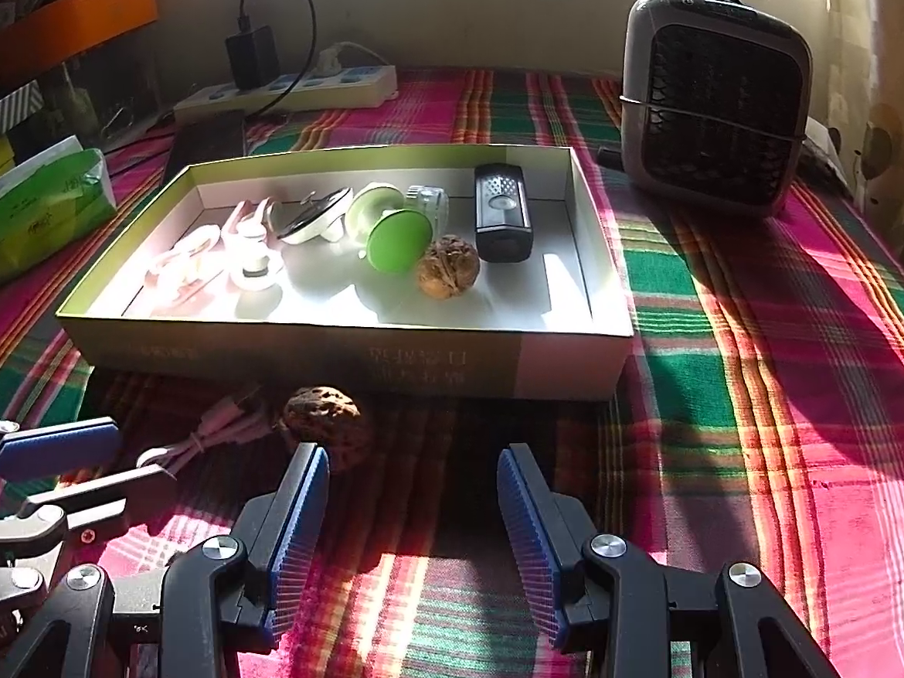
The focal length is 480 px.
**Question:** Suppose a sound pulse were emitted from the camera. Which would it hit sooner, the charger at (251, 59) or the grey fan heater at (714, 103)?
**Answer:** the grey fan heater

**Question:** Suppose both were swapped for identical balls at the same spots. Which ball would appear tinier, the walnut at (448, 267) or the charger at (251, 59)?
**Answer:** the charger

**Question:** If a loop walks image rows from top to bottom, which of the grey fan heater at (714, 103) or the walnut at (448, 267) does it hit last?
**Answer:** the walnut

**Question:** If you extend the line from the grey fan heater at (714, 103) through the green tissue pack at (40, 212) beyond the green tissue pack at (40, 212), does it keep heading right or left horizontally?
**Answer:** left

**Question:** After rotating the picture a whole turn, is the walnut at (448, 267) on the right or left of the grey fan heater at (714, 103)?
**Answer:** left

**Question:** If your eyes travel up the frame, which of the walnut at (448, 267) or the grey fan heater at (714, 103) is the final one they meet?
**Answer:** the grey fan heater

